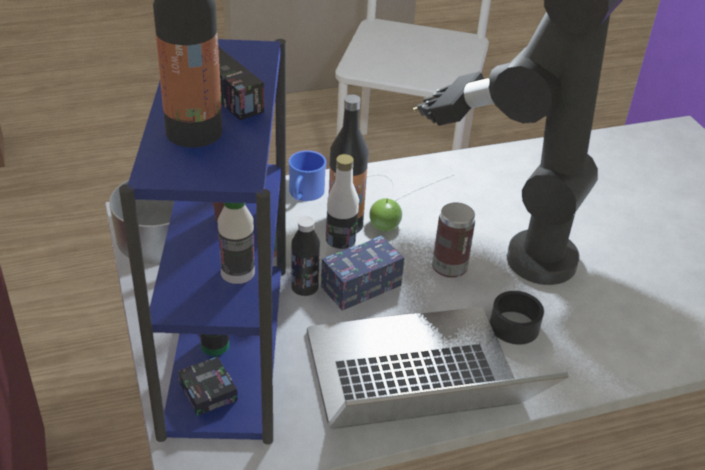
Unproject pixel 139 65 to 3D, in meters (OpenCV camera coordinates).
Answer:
(-0.869, -0.692, 3.678)

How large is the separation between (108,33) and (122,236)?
94.36 inches

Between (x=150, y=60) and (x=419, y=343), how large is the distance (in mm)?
2491

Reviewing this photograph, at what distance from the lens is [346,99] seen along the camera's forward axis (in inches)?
65.95

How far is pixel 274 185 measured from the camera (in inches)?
60.41

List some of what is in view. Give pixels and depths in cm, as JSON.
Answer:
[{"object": "bottle", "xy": [305, 258], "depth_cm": 163.8}]

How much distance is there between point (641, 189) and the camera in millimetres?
2016

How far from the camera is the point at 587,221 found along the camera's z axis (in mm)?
1916

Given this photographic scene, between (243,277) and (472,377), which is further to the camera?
(472,377)

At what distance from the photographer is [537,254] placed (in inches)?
68.77

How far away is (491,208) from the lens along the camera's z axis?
193.6cm

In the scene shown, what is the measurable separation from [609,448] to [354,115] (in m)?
1.185

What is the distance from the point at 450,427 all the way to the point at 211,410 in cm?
39.1

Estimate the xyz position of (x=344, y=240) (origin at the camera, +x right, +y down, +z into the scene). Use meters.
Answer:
(-0.016, 0.011, 1.734)

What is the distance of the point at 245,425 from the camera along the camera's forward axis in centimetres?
143.9

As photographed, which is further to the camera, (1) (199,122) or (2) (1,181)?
(2) (1,181)

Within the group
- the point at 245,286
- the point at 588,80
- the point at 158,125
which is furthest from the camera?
the point at 588,80

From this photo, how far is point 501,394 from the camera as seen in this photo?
1.392 meters
